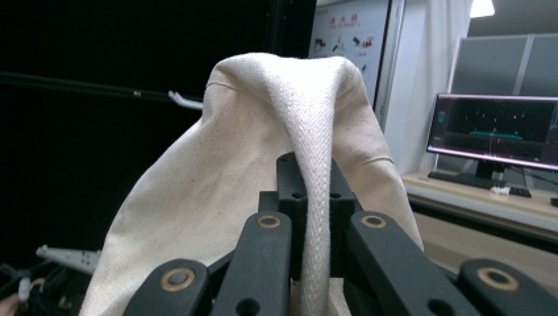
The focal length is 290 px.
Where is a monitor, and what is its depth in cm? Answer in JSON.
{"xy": [496, 129], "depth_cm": 153.0}
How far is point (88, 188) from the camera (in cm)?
109.6
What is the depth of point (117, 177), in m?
1.161
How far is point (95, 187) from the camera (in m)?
1.110
